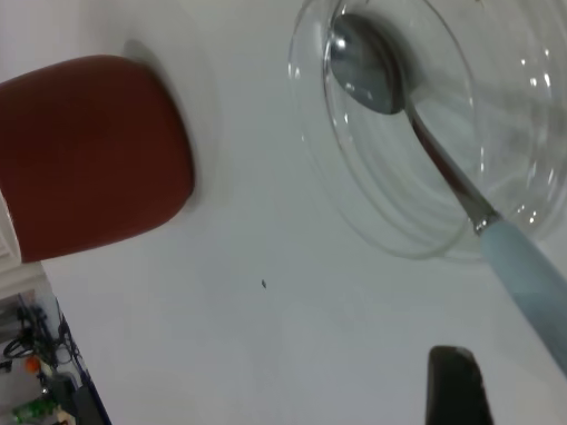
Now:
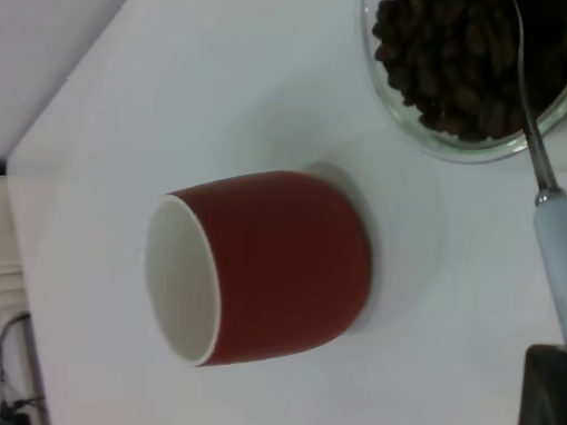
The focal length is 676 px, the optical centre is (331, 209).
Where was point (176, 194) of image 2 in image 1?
out of view
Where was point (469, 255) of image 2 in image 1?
[230, 87]
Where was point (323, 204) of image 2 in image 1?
[112, 79]
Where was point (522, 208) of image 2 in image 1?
[241, 20]
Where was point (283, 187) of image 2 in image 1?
[68, 72]
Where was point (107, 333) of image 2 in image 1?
[88, 277]
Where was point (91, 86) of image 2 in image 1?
[1, 47]
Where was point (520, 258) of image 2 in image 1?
[256, 73]
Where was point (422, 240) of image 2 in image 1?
[203, 88]
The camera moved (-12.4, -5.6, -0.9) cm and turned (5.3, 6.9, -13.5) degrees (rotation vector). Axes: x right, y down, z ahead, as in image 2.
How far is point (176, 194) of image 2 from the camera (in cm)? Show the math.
Same point in image 1: out of view, so can't triangulate
Depth by eye ≈ 30.5 cm
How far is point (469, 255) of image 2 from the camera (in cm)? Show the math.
Same point in image 1: (230, 87)
Lens distortion: small
With the camera's turn undone = (230, 87) rotated by (-5.3, -6.9, 13.5) degrees = (172, 118)
Disparity in x = 172 - 469 = -297 px
Pixels from centre = 172 - 331 = -159 px
Depth = (focal length * move right - pixels from centre * move ahead) / disparity = (676 * (-12.4) - (-159) * (-0.9)) / (-297) = (-8382.4 - 143.1) / (-297) = -8525.5 / (-297) = 28.7 cm
